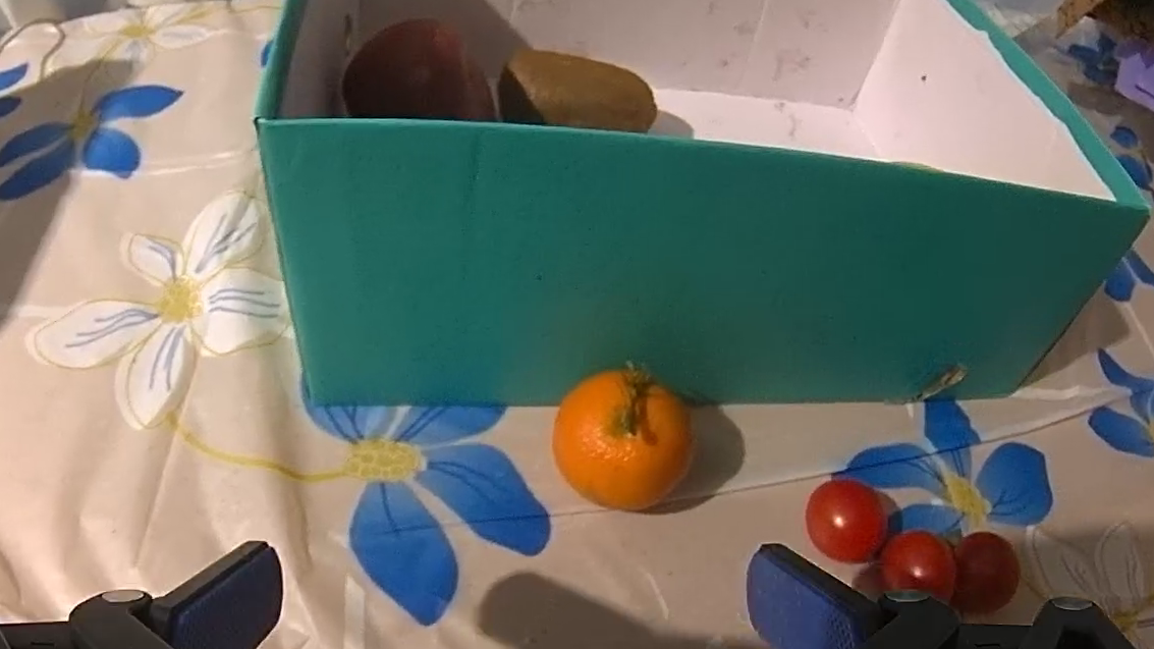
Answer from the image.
Now find how far the flowered tablecloth at (x=123, y=225) is from the teal box at (x=673, y=276).
Answer: 8.9 inches
Width of the tangerine at (x=622, y=439) please.
Answer: 1.6 inches
